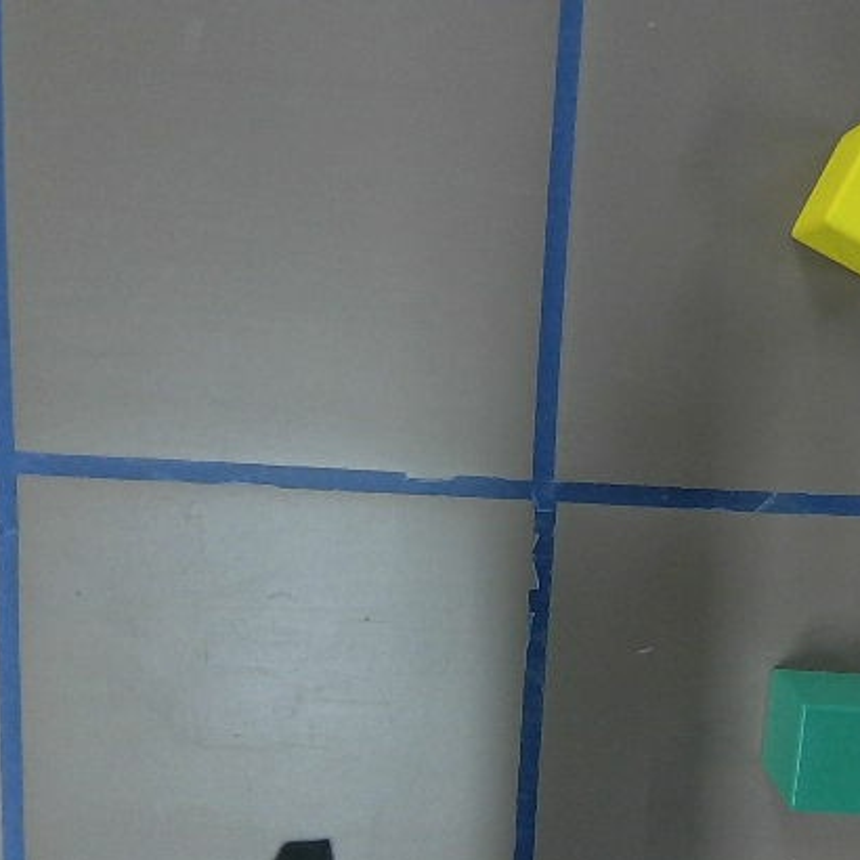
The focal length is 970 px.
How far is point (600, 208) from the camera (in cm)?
42.5
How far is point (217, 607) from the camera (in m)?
0.446
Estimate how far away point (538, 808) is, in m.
0.470
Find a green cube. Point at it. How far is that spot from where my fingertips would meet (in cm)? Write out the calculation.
Where the fingertips would meet: at (624, 856), depth ≈ 16.0 cm
Green cube: at (833, 743), depth ≈ 41.9 cm
Ahead = object depth - fingertip depth = 41.9 - 16.0 = 25.9 cm
Right of the fingertips ≈ 11.0 cm
Down from the fingertips ≈ 4.4 cm
Total distance = √(ahead² + right² + down²) = √(25.9² + 11.0² + 4.4²) = 28.5 cm
